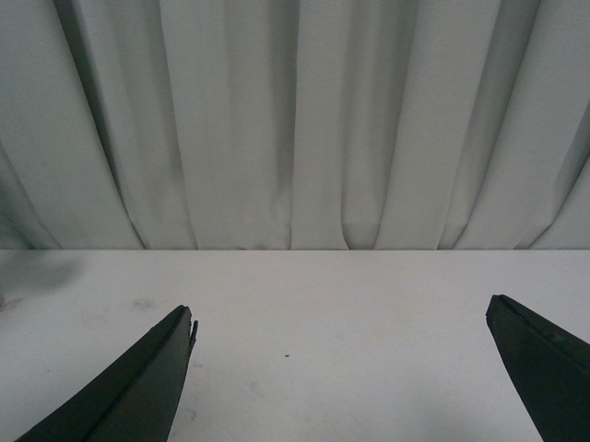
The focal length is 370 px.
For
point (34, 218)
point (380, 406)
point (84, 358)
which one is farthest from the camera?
point (34, 218)

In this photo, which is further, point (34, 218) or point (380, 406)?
point (34, 218)

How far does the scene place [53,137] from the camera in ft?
1.47

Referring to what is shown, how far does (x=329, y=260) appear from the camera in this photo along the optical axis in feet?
1.81

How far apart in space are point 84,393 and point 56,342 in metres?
0.43

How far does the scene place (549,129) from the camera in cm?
41.2

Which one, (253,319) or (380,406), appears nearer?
(380,406)

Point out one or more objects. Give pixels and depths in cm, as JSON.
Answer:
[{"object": "curtain", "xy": [295, 120], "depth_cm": 41.9}]

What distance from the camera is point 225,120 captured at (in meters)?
0.43

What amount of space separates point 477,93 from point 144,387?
45.3cm

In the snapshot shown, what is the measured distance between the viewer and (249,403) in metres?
0.35

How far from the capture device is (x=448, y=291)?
488 mm

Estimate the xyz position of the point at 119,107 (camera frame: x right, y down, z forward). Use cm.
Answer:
(-20.4, -13.7, 42.3)

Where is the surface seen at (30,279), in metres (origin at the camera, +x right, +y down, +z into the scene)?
(-0.377, 0.077, 0.518)

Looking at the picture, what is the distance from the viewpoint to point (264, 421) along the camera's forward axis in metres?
0.34

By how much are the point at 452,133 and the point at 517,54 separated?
0.334ft

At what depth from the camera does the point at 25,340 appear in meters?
0.42

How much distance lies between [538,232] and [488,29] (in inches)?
12.86
